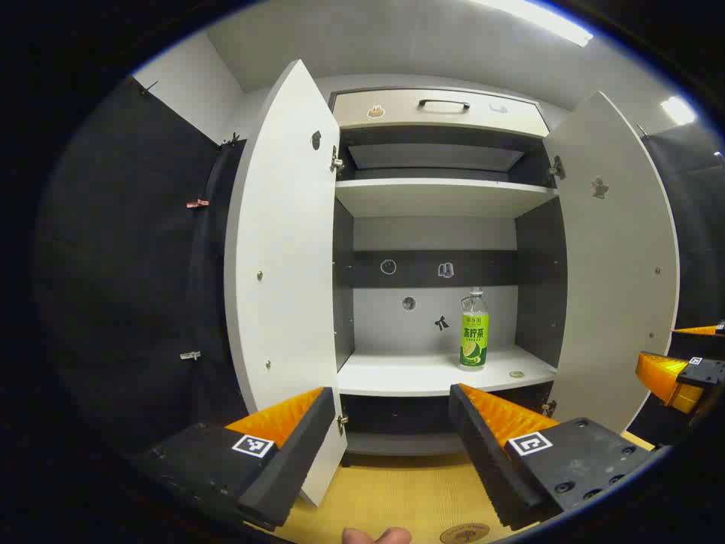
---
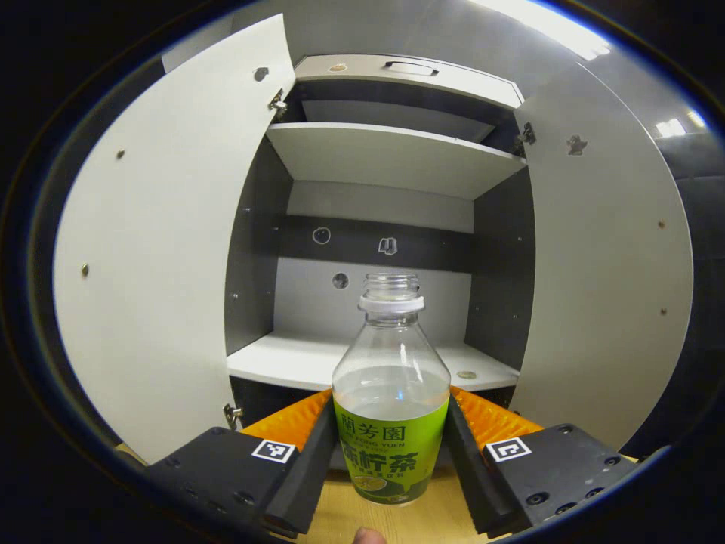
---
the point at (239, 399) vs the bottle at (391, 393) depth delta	22.3 cm
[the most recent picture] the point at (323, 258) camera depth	58.3 cm
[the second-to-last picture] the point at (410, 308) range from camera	67.8 cm
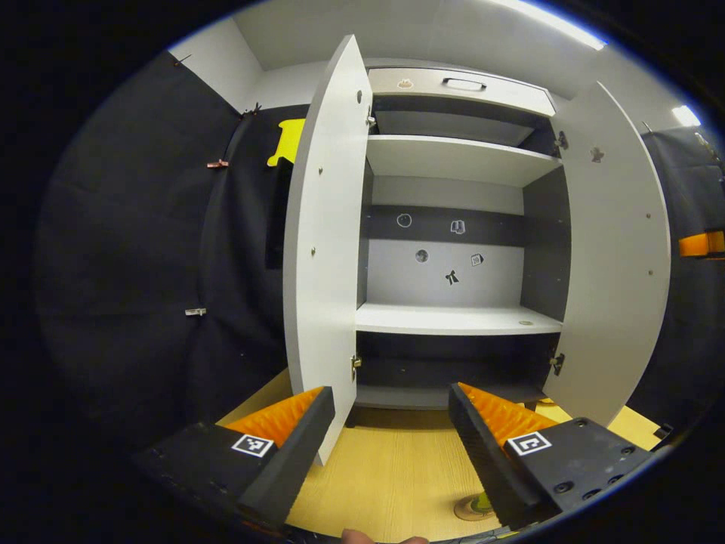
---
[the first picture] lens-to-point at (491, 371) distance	45.5 cm
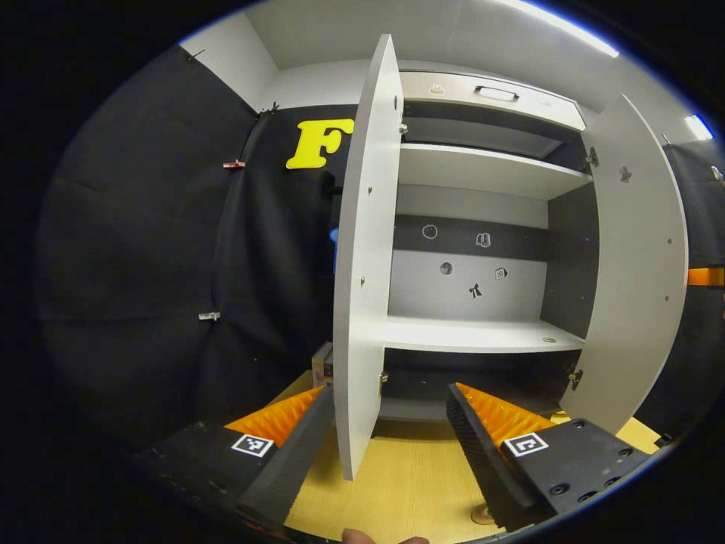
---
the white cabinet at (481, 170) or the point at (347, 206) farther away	The white cabinet at (481, 170)
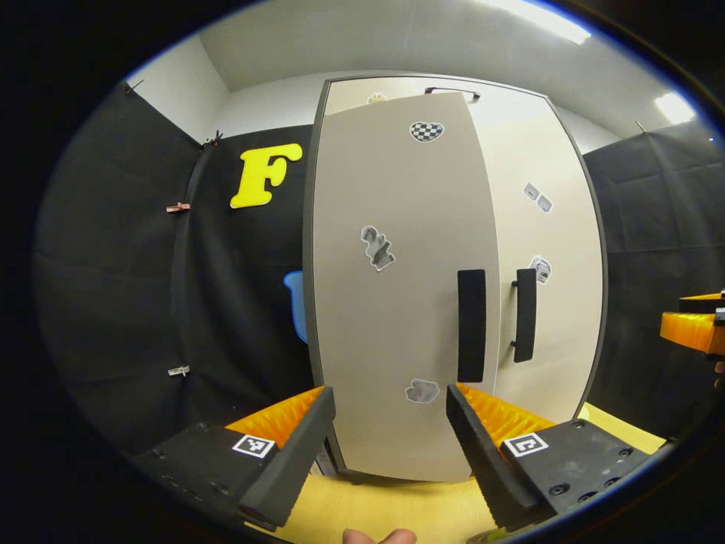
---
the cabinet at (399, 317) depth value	27.8 cm
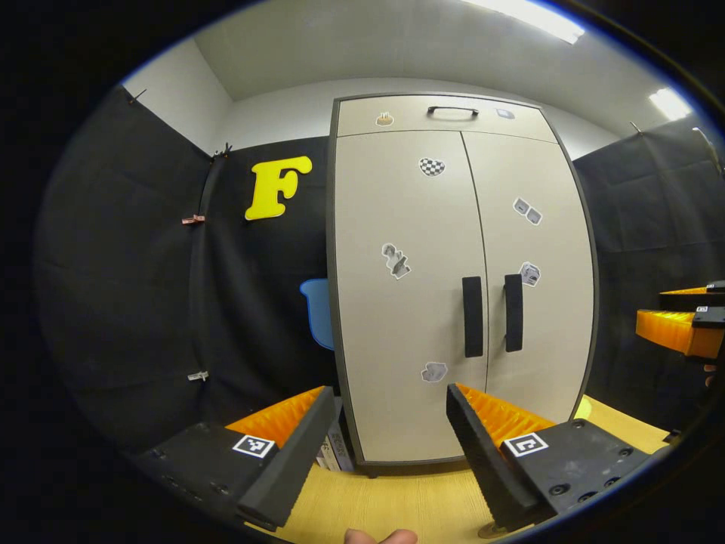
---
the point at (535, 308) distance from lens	35.9 cm
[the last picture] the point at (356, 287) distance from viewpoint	42.4 cm
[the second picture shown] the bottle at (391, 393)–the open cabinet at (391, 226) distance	53.9 cm
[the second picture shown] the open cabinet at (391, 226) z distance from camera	59.4 cm
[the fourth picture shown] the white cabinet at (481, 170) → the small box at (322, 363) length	68.9 cm
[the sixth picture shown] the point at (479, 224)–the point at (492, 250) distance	6.2 cm
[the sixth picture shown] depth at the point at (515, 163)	37.9 cm
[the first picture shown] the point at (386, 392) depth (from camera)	41.9 cm
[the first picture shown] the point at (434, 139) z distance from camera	47.6 cm
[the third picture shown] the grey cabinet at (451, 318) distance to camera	53.7 cm
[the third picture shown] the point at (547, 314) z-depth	47.9 cm
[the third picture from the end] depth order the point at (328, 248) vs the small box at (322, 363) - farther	The point at (328, 248)
